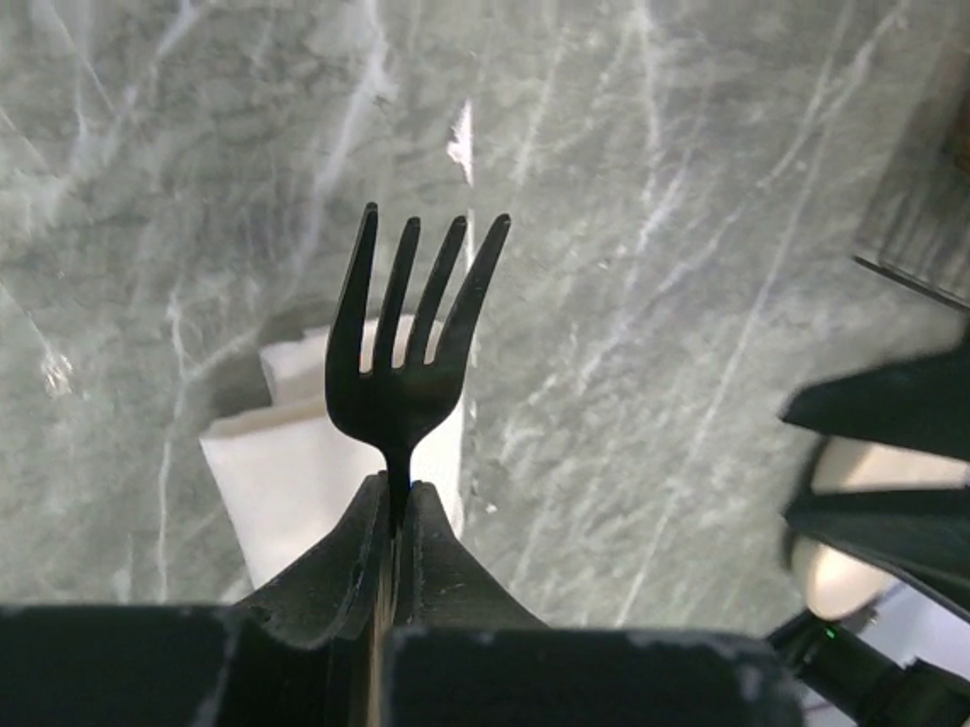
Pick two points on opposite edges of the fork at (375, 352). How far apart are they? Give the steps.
Physical size ≈ 2.7 cm
Edges: (328, 338), (464, 378)
Apparent size = sqrt((464 - 328)^2 + (378 - 338)^2) = 142 px
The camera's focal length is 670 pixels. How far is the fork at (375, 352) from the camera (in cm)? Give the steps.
Distance = focal length * physical size / apparent size = 670 * 2.7 / 142 = 12.7 cm
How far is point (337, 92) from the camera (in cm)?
20.2
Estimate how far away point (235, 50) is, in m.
0.183
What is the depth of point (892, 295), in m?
0.434
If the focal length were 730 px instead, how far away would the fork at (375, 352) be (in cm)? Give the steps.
Distance = focal length * physical size / apparent size = 730 * 2.7 / 142 = 13.9 cm
